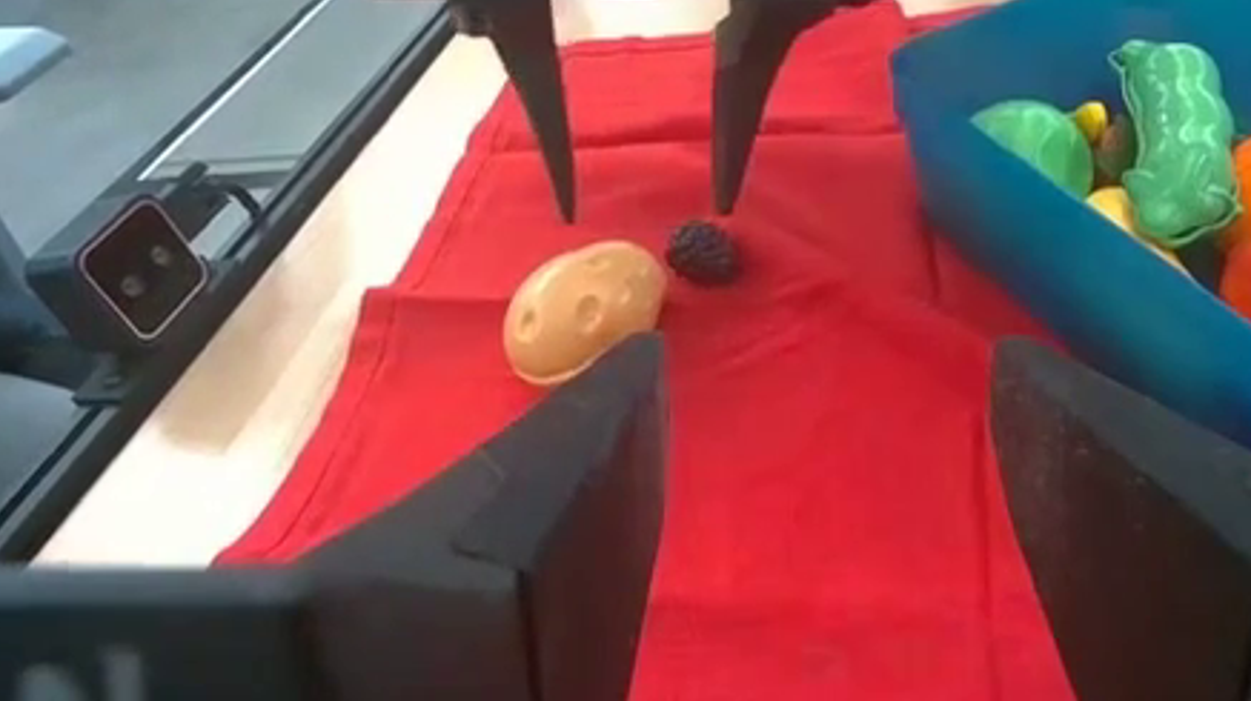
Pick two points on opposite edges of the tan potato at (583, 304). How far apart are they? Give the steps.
Real span ≈ 5.9 cm
Edge pixels: (506, 351), (655, 261)
Span in the image = sqrt((655 - 506)^2 + (351 - 261)^2) = 174 px
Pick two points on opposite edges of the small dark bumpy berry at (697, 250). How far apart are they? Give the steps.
Real span ≈ 2.9 cm
Edge pixels: (672, 242), (740, 265)
Span in the image = sqrt((740 - 672)^2 + (265 - 242)^2) = 72 px
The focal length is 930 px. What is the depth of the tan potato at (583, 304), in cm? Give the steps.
Depth = focal length * real span / span in the image = 930 * 5.9 / 174 = 31.5 cm
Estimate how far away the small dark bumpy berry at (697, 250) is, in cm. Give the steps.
Depth = focal length * real span / span in the image = 930 * 2.9 / 72 = 37.5 cm
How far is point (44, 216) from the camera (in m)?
2.21
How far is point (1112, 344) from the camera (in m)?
0.26
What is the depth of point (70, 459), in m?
0.32
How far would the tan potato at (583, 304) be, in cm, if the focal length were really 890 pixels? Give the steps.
Depth = focal length * real span / span in the image = 890 * 5.9 / 174 = 30.2 cm
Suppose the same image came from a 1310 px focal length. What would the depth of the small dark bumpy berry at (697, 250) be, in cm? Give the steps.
Depth = focal length * real span / span in the image = 1310 * 2.9 / 72 = 52.8 cm
